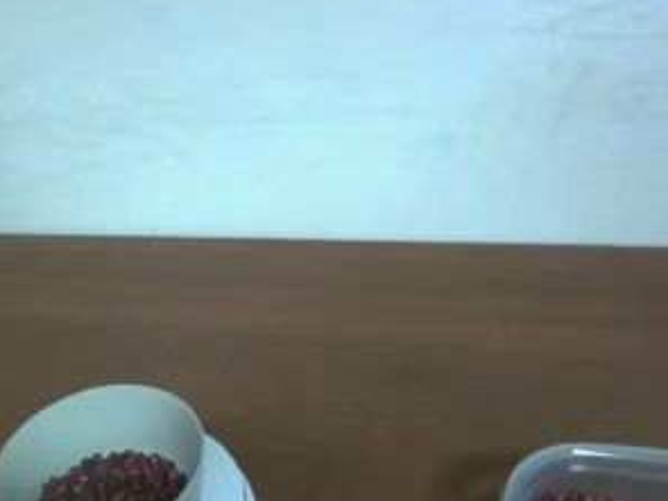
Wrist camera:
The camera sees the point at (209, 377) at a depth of 56.2cm.
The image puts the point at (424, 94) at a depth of 63.6cm.
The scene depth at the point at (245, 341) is 60.0cm.
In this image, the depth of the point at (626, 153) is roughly 63.5cm.
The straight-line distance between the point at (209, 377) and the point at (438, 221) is 25.8cm.
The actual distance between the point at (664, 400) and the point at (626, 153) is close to 20.7cm.
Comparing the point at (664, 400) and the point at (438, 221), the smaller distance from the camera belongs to the point at (664, 400).
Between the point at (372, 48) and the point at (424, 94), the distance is 5.6cm.
